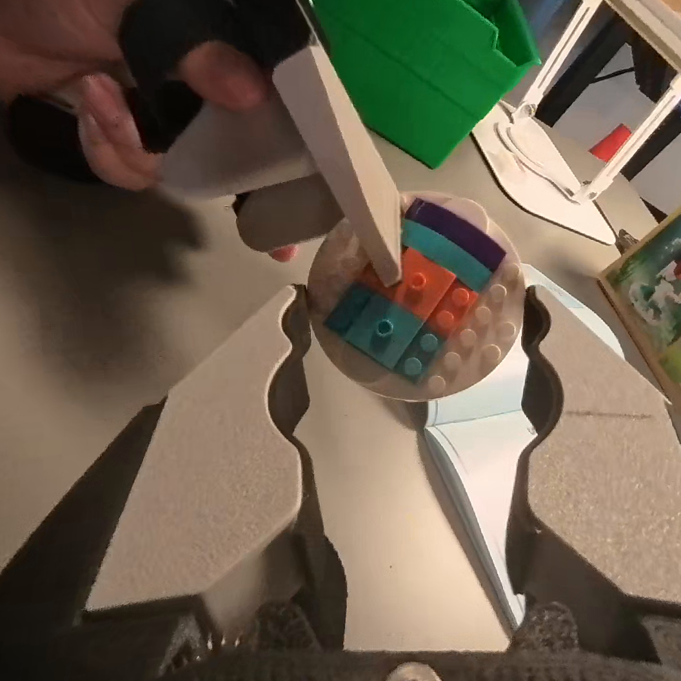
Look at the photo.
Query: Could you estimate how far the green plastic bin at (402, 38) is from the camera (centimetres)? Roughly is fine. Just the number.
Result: 32
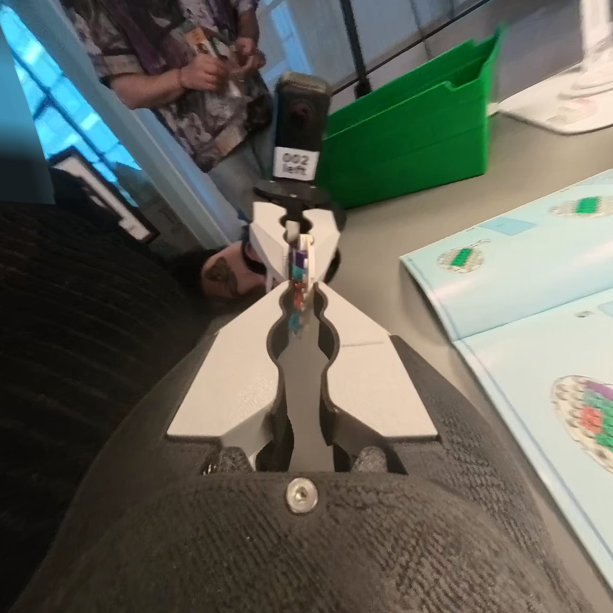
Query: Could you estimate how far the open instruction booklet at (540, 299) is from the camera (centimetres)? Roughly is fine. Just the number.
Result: 16
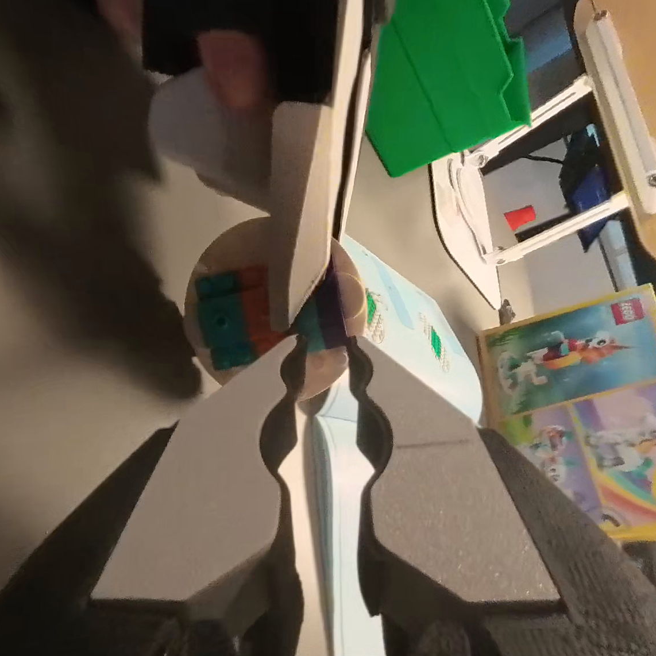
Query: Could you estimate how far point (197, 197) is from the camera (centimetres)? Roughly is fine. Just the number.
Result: 19
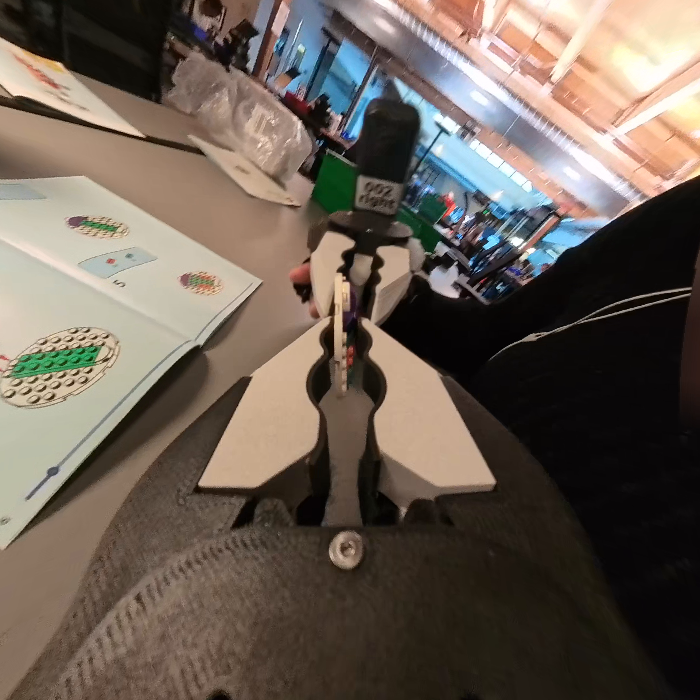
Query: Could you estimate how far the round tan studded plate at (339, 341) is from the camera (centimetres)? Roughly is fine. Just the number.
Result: 12
